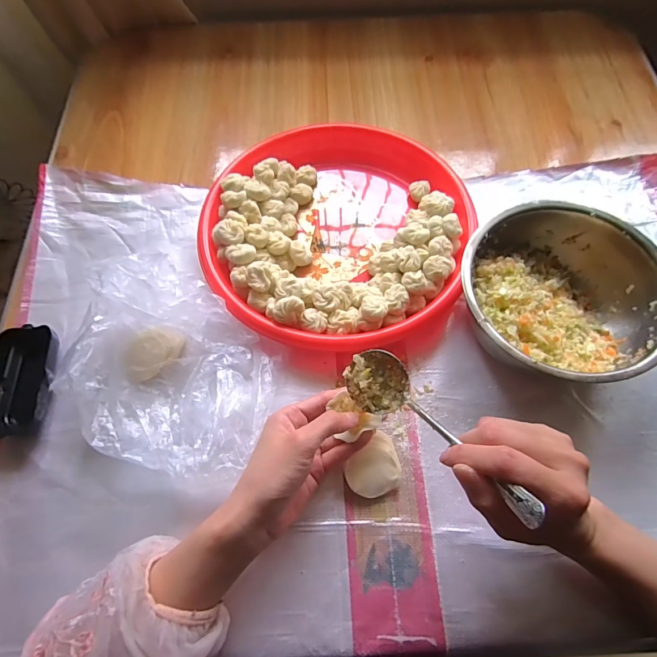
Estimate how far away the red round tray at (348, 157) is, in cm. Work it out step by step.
Edge pixels: (197, 226), (477, 226)
Actual size ≈ 31.0 cm
Apparent size = 477 - 197 = 280 px
Focal length ≈ 370 px
Distance = focal length × actual size / apparent size = 370 × 31.0 / 280 = 41.0 cm
